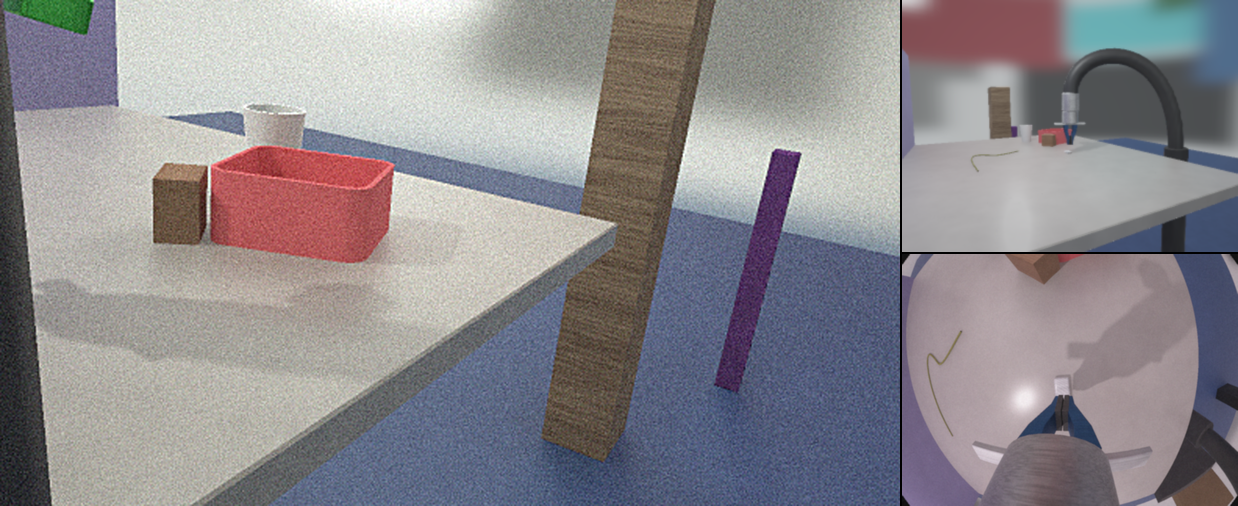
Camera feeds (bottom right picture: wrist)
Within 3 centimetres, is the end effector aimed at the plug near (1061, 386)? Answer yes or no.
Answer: Yes.
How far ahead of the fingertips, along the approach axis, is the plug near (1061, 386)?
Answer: 2.9 centimetres.
